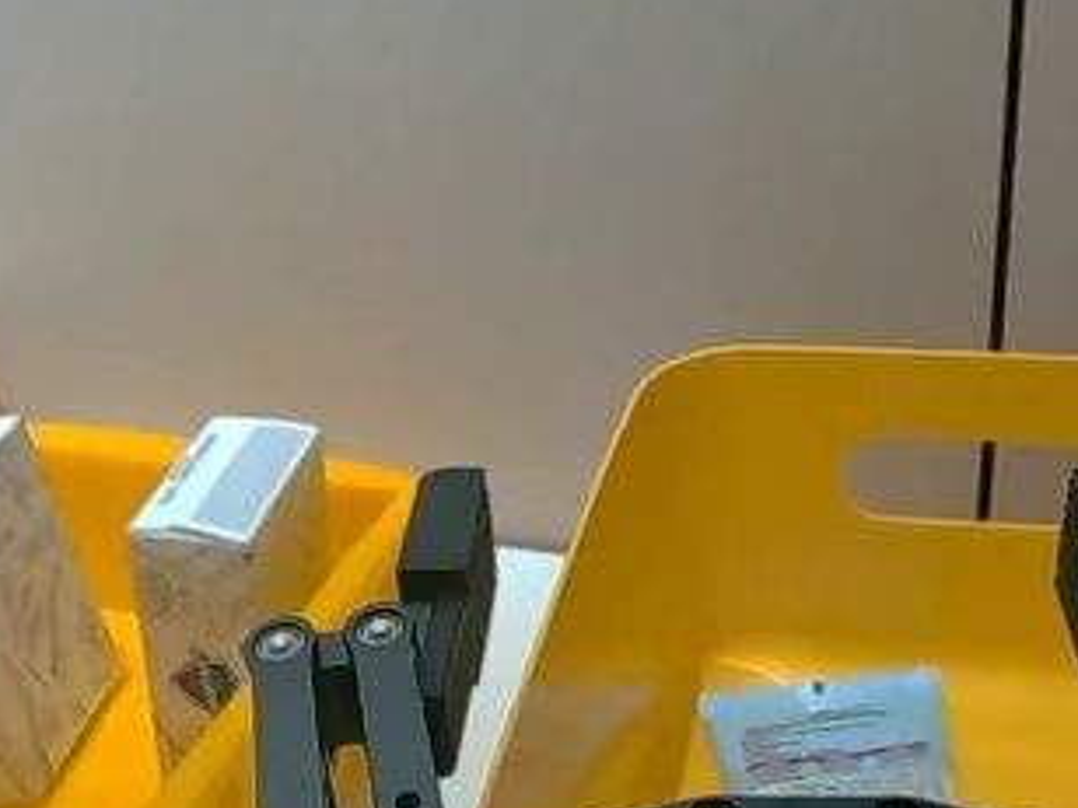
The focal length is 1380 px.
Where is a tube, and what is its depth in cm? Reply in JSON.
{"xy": [831, 736], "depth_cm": 42.6}
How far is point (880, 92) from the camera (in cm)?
43.4
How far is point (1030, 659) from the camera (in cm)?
44.9
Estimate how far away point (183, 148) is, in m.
0.503
